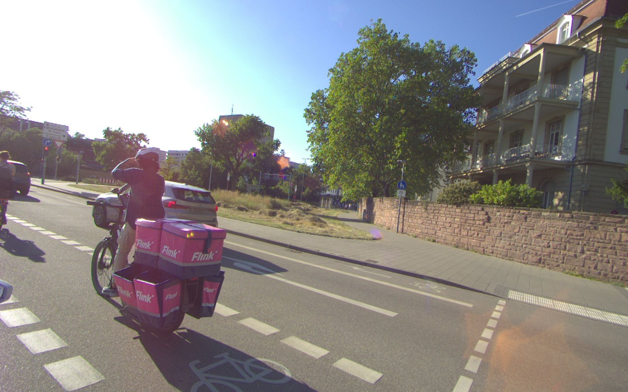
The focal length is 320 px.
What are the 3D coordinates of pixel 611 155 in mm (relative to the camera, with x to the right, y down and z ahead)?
(20366, -3305, 22226)

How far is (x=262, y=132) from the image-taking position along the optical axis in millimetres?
41174

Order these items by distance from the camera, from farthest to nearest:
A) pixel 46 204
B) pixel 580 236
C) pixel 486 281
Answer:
pixel 46 204 > pixel 580 236 > pixel 486 281

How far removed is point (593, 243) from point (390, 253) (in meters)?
7.27

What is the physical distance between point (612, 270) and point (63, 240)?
645 inches

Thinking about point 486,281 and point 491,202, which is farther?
point 491,202

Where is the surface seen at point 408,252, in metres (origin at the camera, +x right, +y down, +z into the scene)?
(3.62, 1.80, 12.62)

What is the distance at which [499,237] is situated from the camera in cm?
1443

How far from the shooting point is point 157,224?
3167mm

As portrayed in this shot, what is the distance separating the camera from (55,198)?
18.0 m

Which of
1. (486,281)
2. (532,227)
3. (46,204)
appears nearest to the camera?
(486,281)

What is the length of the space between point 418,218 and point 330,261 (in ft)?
38.1

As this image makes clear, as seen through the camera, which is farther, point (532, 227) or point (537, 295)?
point (532, 227)

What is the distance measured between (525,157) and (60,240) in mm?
27893

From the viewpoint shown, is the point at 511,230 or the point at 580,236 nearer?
the point at 580,236

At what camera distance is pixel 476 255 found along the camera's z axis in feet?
46.7

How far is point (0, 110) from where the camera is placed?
221 feet

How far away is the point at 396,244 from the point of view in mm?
14592

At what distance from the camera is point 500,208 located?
47.7 ft

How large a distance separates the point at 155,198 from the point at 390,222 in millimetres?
21248

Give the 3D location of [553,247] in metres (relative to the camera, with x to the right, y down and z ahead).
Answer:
(9.30, 1.59, 12.62)

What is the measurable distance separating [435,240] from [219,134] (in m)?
31.2

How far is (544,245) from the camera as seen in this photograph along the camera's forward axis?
1289 centimetres
